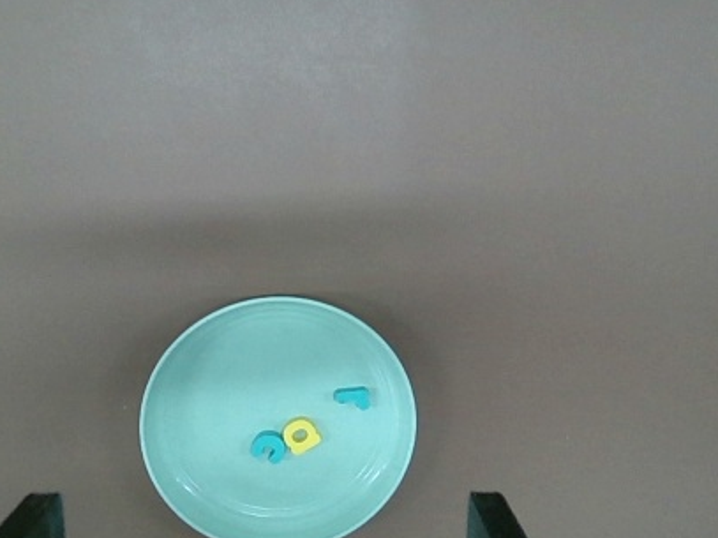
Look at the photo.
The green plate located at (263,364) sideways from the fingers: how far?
left 2.5 cm
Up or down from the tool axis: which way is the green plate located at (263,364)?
down
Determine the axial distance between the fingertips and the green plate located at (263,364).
roughly 33.5 cm
